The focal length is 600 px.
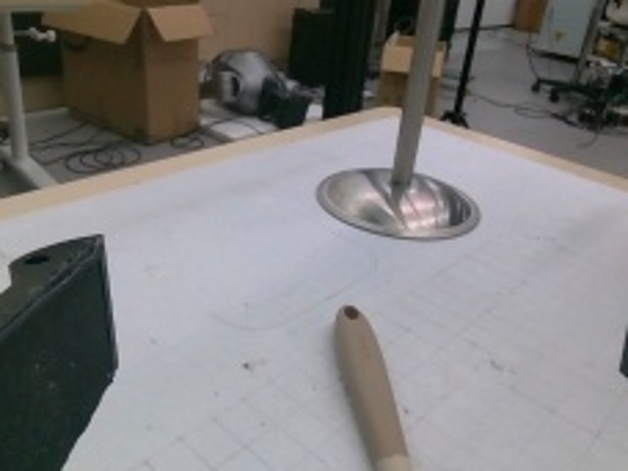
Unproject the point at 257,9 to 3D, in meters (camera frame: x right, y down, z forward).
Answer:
(-0.309, -1.232, 3.258)

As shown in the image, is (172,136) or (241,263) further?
(172,136)

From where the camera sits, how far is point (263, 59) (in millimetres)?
2728

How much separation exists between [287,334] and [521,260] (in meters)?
0.22

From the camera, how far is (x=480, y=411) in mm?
318

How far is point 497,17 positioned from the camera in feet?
16.82

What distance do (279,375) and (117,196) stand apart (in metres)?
0.26

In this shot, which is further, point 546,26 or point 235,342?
point 546,26

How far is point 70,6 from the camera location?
4.919ft

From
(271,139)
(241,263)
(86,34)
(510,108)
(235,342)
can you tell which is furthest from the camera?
(510,108)

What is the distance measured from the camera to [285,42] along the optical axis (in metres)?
3.51

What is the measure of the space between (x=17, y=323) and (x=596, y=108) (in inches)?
147.72

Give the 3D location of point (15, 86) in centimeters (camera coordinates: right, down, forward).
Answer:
(-93.4, -46.5, 185.1)

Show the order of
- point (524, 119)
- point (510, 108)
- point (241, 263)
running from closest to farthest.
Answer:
point (241, 263)
point (524, 119)
point (510, 108)

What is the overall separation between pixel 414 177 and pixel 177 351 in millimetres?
320

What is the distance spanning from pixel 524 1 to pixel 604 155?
2826 millimetres

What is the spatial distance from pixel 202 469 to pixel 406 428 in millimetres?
103

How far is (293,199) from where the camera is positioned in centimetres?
53.2

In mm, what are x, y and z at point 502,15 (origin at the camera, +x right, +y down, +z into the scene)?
(1610, -1883, 5111)

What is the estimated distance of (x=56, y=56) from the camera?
257.8 cm

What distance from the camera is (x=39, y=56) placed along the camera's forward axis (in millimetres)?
2529

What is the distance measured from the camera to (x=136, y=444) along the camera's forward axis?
27.5 cm

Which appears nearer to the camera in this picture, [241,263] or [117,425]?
[117,425]
